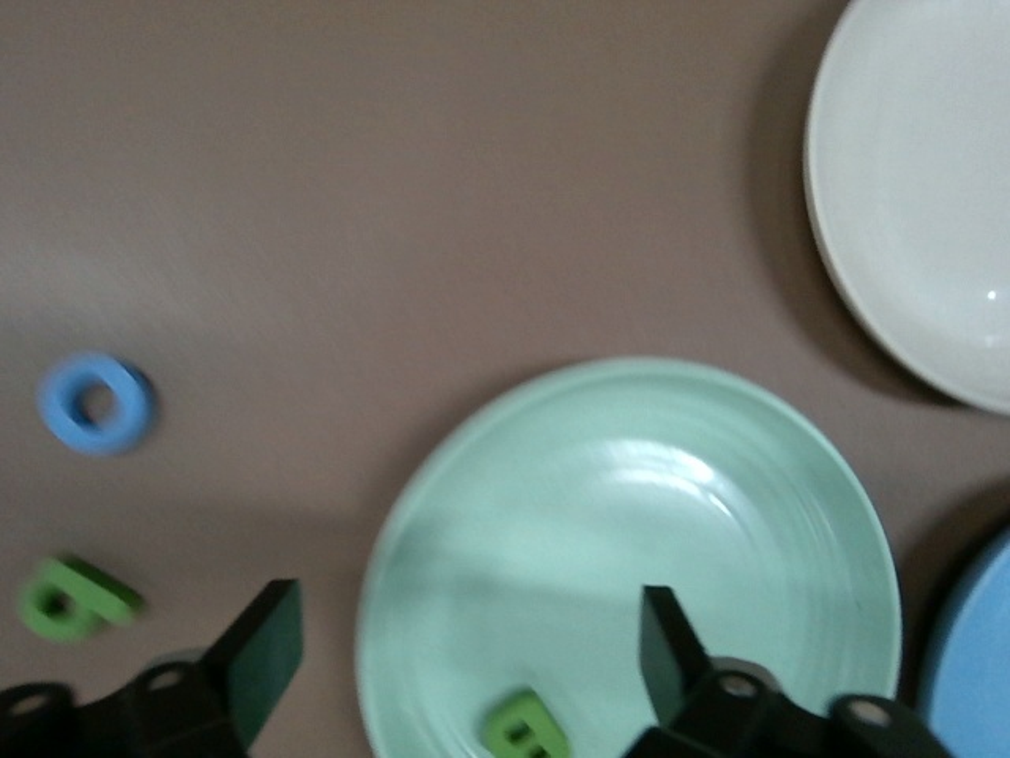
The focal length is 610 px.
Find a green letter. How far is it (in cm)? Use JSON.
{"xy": [71, 596], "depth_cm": 20.5}
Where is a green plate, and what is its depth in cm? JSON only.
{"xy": [632, 521], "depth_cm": 23.0}
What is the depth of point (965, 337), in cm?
24.5
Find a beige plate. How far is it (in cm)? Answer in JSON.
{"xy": [931, 188], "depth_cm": 24.8}
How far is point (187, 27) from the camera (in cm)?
21.7
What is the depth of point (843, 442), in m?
0.247
